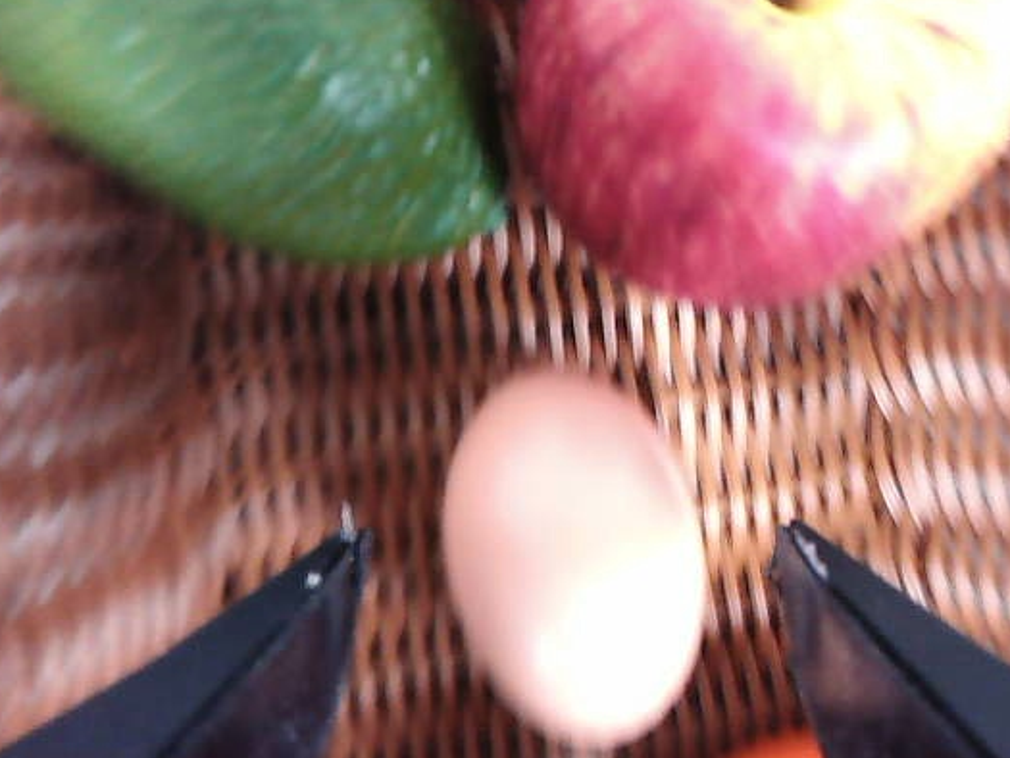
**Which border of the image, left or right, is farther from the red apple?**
Left.

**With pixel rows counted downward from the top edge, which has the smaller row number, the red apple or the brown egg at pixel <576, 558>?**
The red apple.

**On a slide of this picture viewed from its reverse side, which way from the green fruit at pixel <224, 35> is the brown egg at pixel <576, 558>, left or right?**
Left.

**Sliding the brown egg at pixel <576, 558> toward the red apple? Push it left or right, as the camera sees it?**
Right.

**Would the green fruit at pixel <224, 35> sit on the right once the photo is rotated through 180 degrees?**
Yes.

